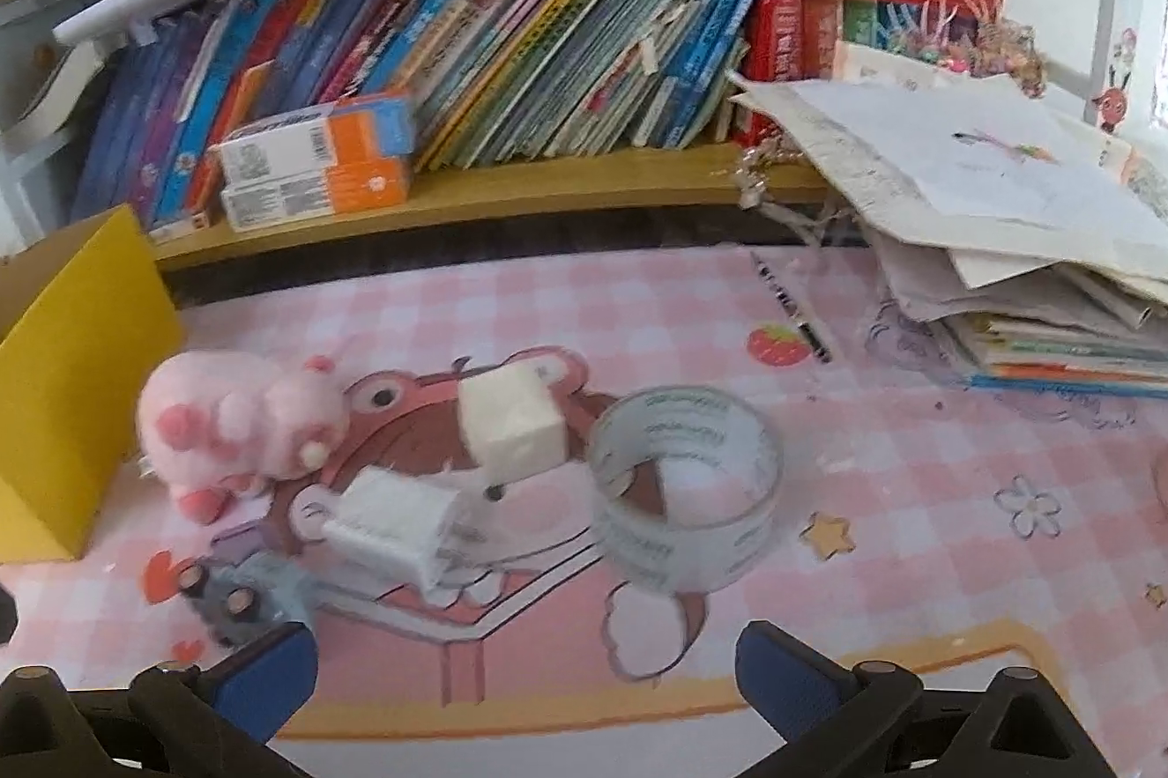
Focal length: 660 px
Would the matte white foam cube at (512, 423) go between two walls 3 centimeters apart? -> No.
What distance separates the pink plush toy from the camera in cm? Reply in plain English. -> The camera is 28.2 centimeters from the pink plush toy.
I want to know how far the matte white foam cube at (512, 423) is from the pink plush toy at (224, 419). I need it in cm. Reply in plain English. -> Straight line: 13.5 centimeters.
